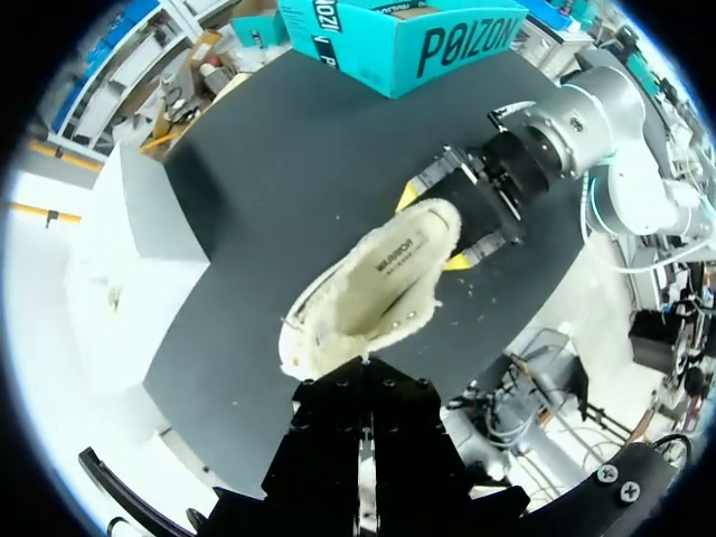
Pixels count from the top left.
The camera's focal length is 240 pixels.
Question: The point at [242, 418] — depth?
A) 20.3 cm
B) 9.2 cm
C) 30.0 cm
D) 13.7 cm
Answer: C

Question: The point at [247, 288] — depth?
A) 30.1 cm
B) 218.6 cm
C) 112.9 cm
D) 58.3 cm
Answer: A

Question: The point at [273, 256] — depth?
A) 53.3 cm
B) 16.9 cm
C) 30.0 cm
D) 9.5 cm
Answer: C

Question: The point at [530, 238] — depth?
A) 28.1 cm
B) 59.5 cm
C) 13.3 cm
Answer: A

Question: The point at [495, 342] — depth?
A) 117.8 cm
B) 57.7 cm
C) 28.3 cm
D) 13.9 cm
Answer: C

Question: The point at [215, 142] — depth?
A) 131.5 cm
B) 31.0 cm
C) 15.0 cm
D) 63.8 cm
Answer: B

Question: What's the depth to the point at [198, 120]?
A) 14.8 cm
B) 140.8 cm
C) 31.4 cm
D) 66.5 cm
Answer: C

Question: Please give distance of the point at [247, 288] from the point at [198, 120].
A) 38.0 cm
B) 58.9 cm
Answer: A

